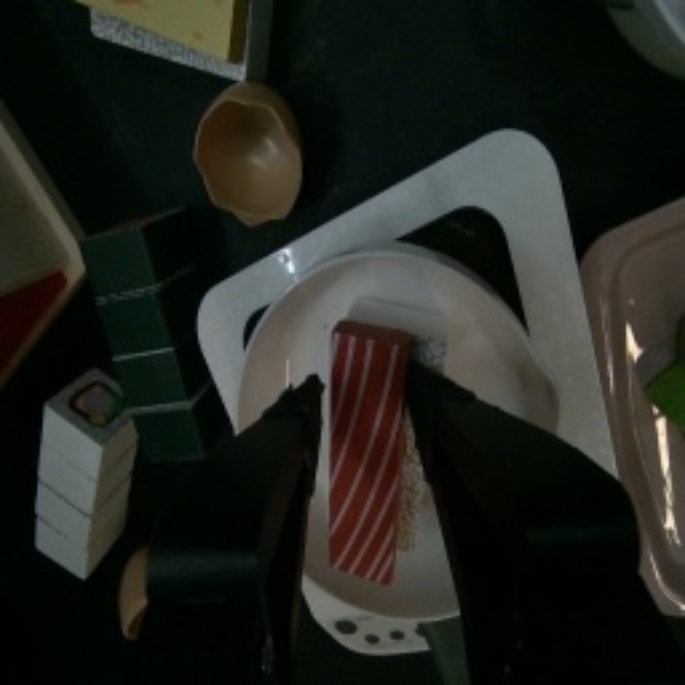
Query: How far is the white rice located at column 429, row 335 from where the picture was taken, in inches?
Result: Roughly 5.5 in from the viewpoint.
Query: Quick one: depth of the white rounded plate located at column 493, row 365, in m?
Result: That's 0.147 m.
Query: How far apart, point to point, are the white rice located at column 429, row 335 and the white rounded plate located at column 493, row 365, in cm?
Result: roughly 2.7 cm
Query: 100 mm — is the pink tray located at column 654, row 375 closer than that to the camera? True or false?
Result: false
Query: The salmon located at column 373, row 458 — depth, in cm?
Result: About 14.2 cm.
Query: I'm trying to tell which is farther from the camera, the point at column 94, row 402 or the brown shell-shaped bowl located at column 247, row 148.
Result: That's the point at column 94, row 402.
